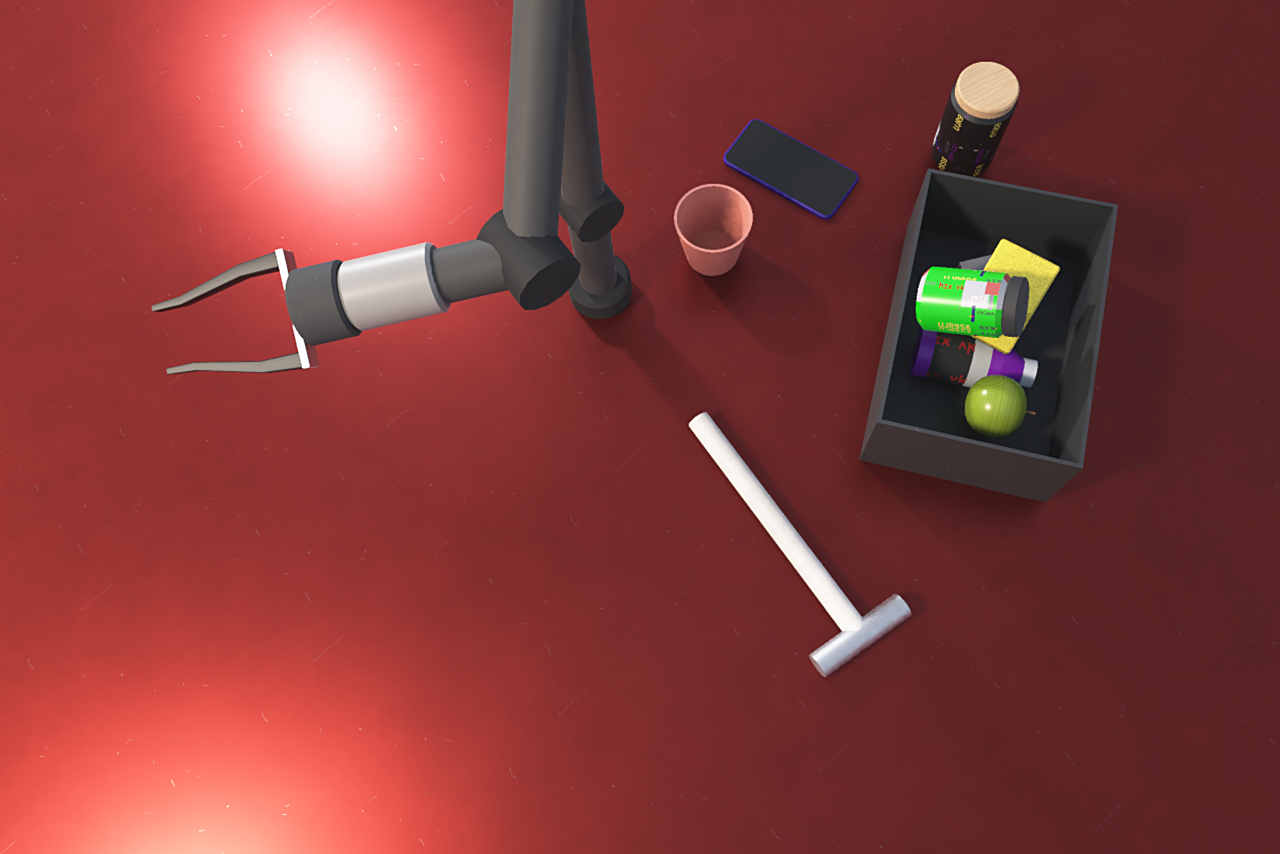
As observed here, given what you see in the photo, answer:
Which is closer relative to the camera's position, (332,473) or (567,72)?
(567,72)

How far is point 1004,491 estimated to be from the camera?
1150 mm

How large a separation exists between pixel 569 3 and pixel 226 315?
27.54 inches

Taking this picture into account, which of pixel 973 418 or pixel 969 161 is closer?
pixel 973 418

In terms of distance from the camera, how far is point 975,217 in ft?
3.975

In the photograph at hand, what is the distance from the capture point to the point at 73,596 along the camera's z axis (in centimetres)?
116.7

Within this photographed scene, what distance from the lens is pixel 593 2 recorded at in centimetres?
140.5

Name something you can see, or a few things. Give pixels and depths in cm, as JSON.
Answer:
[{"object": "hammer", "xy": [803, 559], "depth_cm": 111.5}]

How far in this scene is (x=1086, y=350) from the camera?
110.6 cm

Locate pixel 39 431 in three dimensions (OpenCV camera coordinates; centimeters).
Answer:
(-69.1, 0.5, 123.6)

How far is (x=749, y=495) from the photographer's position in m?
1.143

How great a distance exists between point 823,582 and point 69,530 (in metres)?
0.829

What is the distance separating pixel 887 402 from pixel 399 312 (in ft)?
1.958

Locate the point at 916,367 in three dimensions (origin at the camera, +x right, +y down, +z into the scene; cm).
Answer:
(30.0, -6.5, 116.4)

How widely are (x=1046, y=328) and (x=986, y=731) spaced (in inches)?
17.85

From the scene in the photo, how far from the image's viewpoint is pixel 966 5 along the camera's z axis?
1373mm

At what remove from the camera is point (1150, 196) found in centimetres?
126.7
